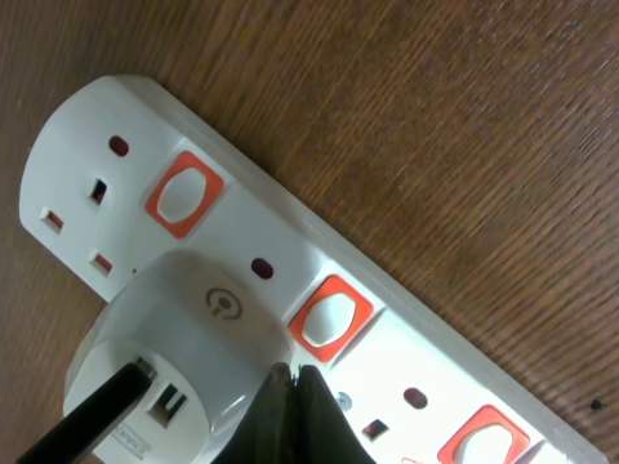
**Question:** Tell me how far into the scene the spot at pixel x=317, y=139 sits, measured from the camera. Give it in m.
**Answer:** Roughly 0.127 metres

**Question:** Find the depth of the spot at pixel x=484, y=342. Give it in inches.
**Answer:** Roughly 5.1 inches

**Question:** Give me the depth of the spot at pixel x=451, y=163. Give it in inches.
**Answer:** Roughly 4.6 inches

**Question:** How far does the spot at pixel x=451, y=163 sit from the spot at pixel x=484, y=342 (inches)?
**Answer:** Roughly 2.2 inches

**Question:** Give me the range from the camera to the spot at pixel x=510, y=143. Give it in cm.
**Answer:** Roughly 11.1 centimetres

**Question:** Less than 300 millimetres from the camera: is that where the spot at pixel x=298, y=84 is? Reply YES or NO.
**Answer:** YES

